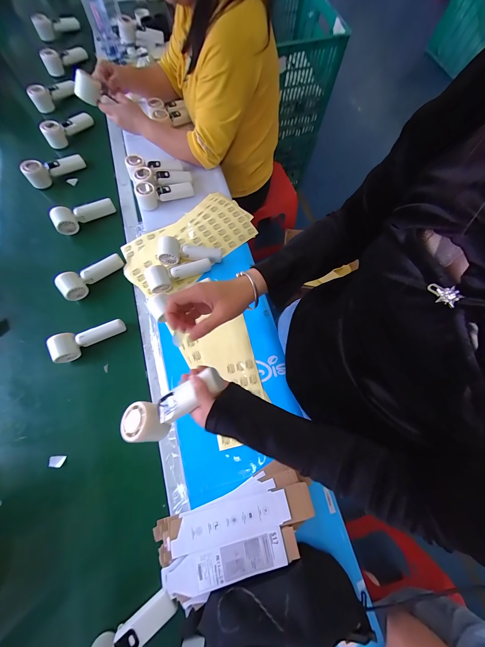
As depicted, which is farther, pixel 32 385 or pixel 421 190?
pixel 32 385

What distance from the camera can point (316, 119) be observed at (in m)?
1.358

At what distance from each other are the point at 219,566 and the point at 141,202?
2.850 feet

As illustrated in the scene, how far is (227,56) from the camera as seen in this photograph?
22.91 inches

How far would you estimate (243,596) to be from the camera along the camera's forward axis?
0.422 meters

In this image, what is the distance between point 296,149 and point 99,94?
46.79 inches

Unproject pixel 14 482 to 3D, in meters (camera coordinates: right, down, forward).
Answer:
(-0.490, 0.341, 0.508)

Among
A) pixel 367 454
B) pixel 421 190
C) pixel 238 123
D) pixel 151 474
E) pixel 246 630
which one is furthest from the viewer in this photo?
pixel 238 123

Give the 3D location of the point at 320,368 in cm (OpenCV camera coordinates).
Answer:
(14.9, 8.7, 45.2)

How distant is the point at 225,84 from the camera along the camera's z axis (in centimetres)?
61.0

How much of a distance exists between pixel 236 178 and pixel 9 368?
36.08 inches

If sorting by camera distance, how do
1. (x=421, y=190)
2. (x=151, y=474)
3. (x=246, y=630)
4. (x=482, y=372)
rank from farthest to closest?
(x=151, y=474)
(x=246, y=630)
(x=421, y=190)
(x=482, y=372)

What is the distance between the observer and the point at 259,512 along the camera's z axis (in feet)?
1.484

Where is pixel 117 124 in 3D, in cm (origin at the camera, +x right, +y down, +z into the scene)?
(-38.8, -62.0, 73.9)

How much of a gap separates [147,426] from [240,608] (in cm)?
37.7

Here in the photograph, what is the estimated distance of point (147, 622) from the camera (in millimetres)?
424

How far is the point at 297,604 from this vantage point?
1.312 ft

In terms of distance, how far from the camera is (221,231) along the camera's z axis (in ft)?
2.263

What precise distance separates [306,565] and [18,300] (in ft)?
3.045

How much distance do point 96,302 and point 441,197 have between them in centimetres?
69.7

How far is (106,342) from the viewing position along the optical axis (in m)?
0.599

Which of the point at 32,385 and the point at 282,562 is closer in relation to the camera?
the point at 282,562
